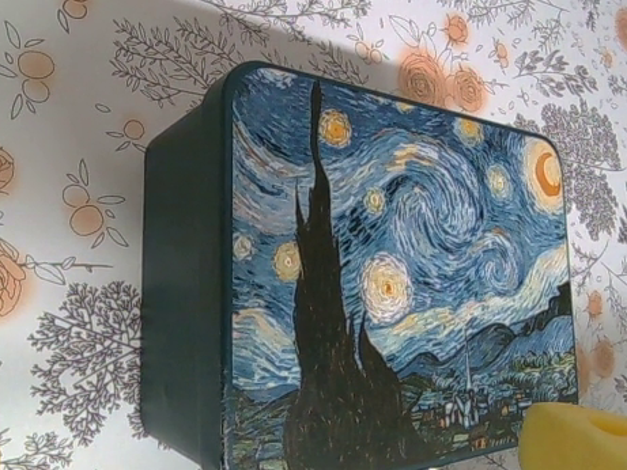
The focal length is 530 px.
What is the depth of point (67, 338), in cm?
19.3
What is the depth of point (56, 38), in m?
0.203
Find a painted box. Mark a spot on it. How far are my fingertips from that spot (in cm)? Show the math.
Where the fingertips would meet: at (258, 430), depth ≈ 9.4 cm
Painted box: at (359, 311), depth ≈ 16.8 cm
Forward = object depth − fingertip depth = 16.8 − 9.4 = 7.4 cm
Right of the fingertips ≈ 3.4 cm
Down from the fingertips ≈ -1.1 cm
Distance = √(forward² + right² + down²) = √(7.4² + 3.4² + (-1.1)²) = 8.2 cm
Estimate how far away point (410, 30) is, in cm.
30.8
